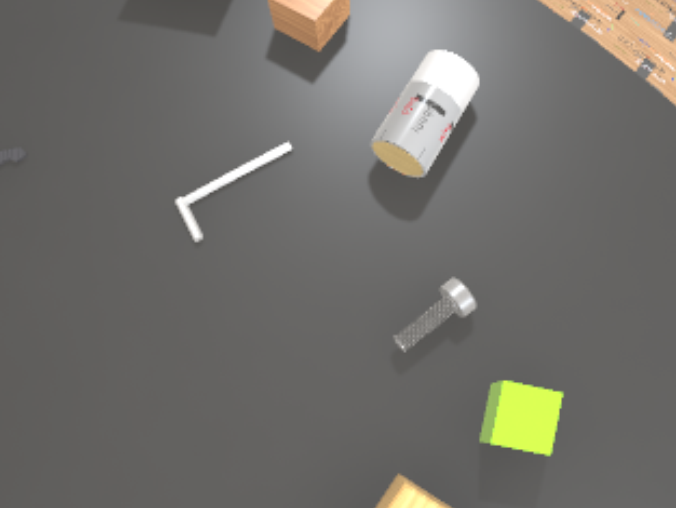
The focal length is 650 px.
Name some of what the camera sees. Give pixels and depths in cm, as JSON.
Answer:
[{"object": "battery", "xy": [426, 113], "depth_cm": 25.6}, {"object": "bolt", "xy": [437, 312], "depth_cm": 25.2}, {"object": "hex key", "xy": [221, 182], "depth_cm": 27.6}, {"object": "block", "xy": [521, 418], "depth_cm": 22.8}]

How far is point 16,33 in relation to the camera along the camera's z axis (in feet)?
1.01

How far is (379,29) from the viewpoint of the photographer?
0.30m

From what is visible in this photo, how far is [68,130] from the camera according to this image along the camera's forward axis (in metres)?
0.29

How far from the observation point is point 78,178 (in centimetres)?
28.4
